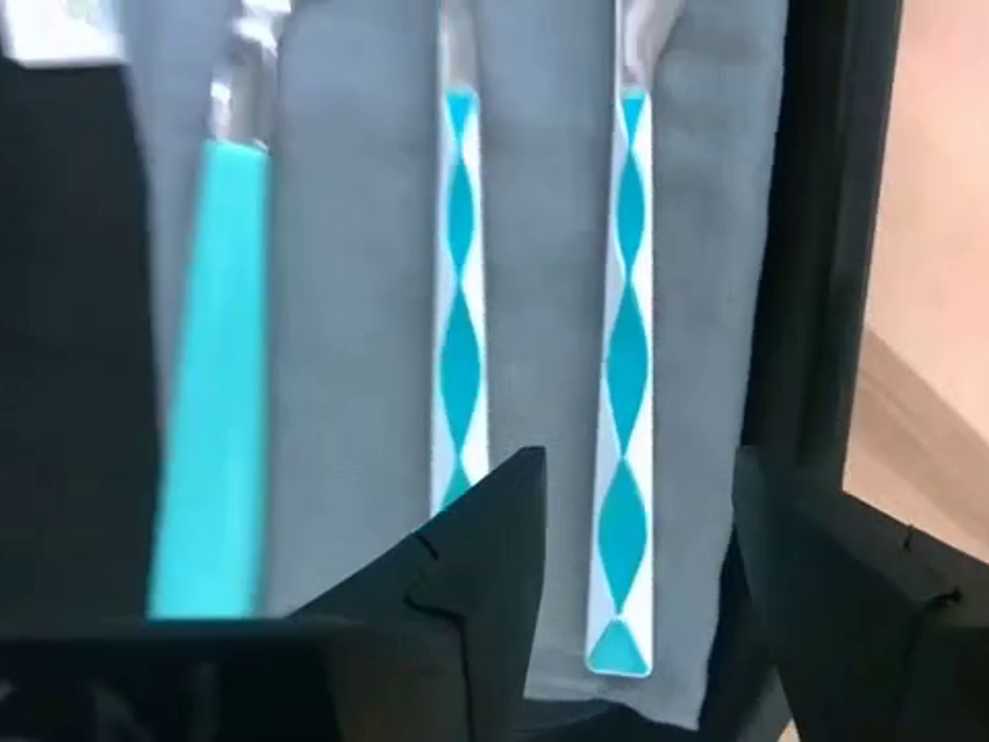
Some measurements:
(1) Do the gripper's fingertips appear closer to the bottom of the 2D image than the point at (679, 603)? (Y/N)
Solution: N.
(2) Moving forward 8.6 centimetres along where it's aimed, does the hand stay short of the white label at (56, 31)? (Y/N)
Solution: N.
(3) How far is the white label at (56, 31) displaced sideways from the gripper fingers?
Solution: 12.1 centimetres left.
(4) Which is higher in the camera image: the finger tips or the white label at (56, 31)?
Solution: The white label at (56, 31).
